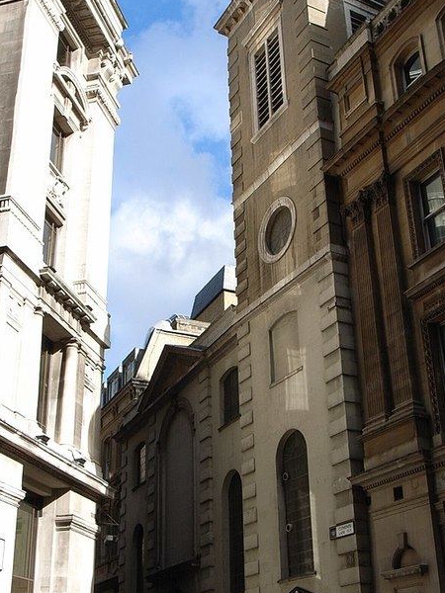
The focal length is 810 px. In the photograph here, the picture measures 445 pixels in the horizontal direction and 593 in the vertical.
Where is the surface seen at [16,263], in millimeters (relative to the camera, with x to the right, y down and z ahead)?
(-5442, -868, 21375)

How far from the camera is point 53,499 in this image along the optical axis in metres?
22.8

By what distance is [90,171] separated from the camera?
28813 millimetres

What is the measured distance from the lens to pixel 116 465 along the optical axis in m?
45.6

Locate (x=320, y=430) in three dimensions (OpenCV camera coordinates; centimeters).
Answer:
(275, 375, 2243)

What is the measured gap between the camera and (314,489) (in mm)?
22124

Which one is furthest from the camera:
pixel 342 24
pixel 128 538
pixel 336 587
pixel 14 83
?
pixel 128 538

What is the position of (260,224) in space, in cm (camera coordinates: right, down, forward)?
(134, -252, 2858)

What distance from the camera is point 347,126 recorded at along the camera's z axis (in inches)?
969

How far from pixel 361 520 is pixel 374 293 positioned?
6.03 meters

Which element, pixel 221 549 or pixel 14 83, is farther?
pixel 221 549

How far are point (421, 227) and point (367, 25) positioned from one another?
24.1 feet

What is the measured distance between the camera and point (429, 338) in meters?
19.7

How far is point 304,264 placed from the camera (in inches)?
988

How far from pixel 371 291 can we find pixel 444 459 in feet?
18.2

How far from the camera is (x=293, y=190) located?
26.8 meters

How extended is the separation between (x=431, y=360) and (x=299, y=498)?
21.2 ft

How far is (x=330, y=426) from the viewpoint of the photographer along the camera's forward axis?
22.0 m

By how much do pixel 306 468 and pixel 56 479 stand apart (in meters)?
7.09

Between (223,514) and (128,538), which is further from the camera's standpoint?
(128,538)

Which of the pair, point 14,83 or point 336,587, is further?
point 14,83

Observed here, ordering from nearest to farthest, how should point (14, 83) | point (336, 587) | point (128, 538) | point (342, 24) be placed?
1. point (336, 587)
2. point (14, 83)
3. point (342, 24)
4. point (128, 538)

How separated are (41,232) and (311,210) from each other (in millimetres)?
8275
